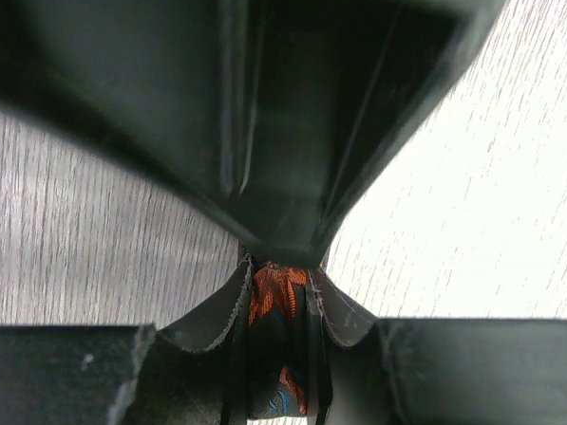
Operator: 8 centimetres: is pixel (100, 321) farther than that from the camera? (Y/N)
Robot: Y
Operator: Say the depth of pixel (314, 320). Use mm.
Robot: 87 millimetres
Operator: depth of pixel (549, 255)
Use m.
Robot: 0.172 metres
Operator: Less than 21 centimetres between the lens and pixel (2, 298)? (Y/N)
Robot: Y
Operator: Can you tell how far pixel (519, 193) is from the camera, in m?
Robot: 0.162 metres
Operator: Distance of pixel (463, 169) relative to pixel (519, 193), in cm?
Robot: 3.1 centimetres
